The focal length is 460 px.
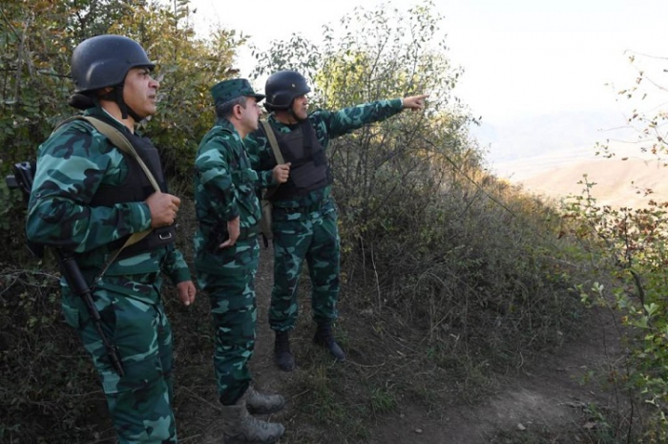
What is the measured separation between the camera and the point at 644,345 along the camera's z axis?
2.99 meters

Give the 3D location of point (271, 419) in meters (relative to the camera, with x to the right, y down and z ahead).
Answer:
(-0.41, 1.29, 3.01)

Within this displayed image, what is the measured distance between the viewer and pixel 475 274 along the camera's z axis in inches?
189

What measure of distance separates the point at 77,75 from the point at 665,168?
3864mm

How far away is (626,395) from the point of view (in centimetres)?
372

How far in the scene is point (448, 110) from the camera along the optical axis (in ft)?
17.5

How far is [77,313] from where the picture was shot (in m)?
1.86

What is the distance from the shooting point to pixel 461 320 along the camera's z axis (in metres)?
4.43

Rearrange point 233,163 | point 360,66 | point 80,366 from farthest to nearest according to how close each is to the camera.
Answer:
point 360,66 > point 80,366 > point 233,163

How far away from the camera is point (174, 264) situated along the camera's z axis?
230cm

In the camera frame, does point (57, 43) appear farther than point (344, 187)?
No

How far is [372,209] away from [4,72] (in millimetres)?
3264

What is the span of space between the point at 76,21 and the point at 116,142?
3360 mm

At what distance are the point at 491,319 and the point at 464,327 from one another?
0.41 m

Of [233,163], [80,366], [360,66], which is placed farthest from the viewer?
[360,66]

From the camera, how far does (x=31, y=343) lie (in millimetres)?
3104

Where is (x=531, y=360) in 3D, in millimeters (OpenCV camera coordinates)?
(1835, 1288, 4289)

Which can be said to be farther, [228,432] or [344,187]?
[344,187]

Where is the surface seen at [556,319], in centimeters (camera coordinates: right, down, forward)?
(230, 101, 476)

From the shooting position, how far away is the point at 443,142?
503 cm

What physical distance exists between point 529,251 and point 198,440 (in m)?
3.93

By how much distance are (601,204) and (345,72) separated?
2640 mm

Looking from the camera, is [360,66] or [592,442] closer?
[592,442]
